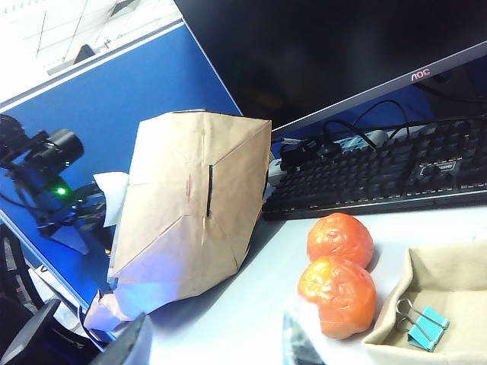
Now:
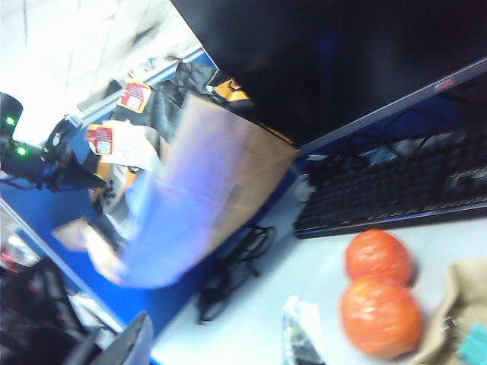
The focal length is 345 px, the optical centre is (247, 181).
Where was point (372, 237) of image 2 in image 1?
[336, 220]
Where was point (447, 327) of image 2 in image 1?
[399, 308]
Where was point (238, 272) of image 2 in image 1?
hidden
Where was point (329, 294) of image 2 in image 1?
[291, 275]
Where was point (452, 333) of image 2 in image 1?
[406, 314]
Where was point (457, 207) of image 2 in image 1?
[422, 195]
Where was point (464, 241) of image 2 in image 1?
[425, 229]
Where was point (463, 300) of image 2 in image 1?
[420, 284]
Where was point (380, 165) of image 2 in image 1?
[352, 152]
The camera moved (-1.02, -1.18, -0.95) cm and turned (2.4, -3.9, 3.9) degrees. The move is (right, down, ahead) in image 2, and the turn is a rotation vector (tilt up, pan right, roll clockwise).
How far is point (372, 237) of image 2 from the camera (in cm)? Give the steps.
Same point in image 1: (336, 220)
Lens distortion: small
Corrected for the turn = (336, 220) rotated by (-2.4, 3.9, -3.9) degrees = (365, 229)
Shift in y = 229 - 237 = -8 px, too small to triangulate
Estimated depth ≈ 39.7 cm
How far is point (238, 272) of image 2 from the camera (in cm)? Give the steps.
Same point in image 1: hidden, so can't triangulate
Estimated depth ≈ 72.5 cm
